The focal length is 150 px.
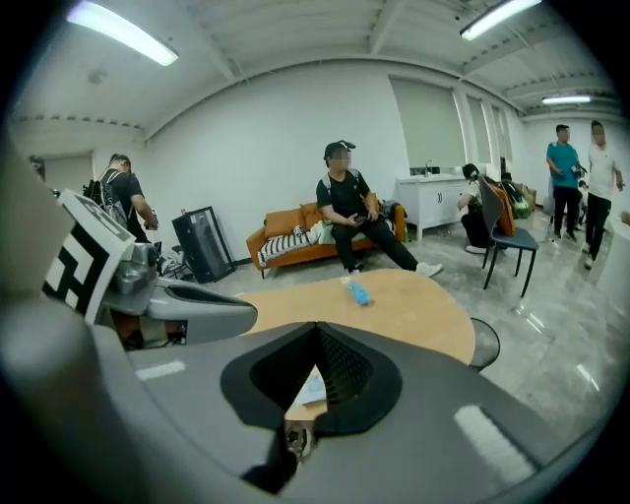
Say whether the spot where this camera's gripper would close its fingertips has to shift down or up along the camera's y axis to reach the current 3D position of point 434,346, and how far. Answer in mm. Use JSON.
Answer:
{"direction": "down", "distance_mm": 180}

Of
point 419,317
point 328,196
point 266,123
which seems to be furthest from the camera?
point 266,123

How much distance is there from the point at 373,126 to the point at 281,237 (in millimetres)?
1877

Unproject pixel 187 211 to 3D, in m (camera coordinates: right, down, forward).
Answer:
(-2.074, -0.626, 1.847)

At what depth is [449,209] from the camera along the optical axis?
152.5 centimetres

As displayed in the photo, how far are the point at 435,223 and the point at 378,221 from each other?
1003 millimetres

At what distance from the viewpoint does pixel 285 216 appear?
1801 millimetres

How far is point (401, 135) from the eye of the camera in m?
1.560

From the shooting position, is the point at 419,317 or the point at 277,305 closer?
the point at 419,317

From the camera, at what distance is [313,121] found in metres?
1.503

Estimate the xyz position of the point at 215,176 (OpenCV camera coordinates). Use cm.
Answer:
(-145.5, -104.1, 170.3)

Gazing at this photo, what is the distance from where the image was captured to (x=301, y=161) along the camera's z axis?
1.704 m

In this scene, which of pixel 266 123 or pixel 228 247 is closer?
pixel 266 123

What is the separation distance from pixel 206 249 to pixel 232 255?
46.2 cm

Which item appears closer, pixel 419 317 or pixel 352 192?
pixel 419 317

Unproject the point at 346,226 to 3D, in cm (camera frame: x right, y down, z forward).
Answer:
(22.7, -19.7, 120.2)

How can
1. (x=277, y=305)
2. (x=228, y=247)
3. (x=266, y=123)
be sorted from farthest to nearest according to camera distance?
(x=228, y=247) > (x=266, y=123) > (x=277, y=305)

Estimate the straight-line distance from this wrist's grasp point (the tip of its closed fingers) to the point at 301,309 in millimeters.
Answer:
433

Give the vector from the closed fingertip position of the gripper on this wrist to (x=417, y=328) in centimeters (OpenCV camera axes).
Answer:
(27.6, 15.8, 22.3)

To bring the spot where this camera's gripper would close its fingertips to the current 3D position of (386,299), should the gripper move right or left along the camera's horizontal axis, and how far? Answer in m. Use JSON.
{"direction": "right", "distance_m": 0.235}

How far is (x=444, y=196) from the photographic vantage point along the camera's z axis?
1461 millimetres

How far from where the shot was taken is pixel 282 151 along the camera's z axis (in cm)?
164.1

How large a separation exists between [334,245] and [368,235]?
348mm

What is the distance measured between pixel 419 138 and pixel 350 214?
180.2cm

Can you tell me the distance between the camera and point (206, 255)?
1778mm

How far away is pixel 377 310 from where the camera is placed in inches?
16.87

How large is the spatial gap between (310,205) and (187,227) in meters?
1.726
